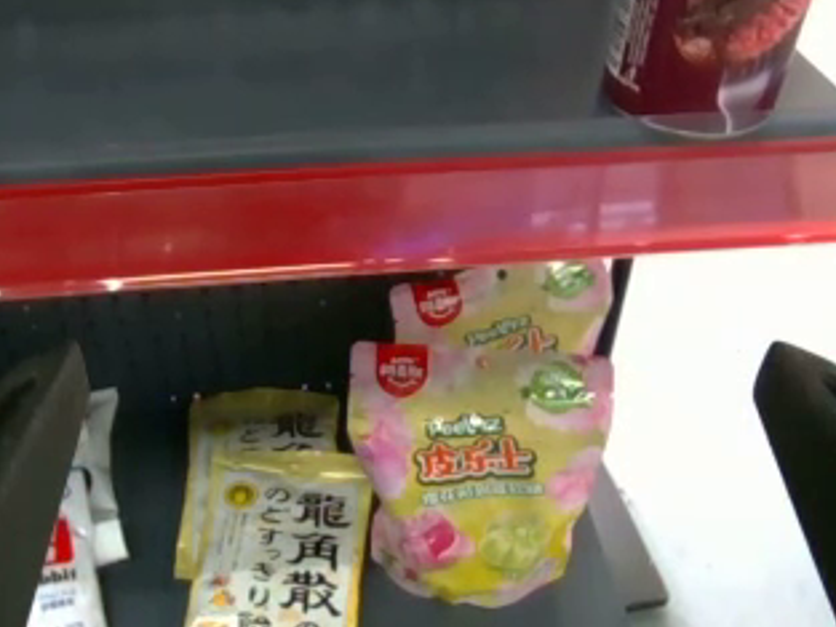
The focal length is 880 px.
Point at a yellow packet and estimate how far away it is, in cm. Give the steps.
Position in the image: (273, 606)
Edge pixels: (204, 553), (361, 569)
Size in the image = sqrt((361 - 204)**2 + (569 - 553)**2) = 158 px
Real size ~ 12.2 cm
Depth = focal length * real size / size in the image = 880 * 12.2 / 158 = 67.9 cm
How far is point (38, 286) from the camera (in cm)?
31.7
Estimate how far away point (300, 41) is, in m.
0.40
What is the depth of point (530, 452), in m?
0.60
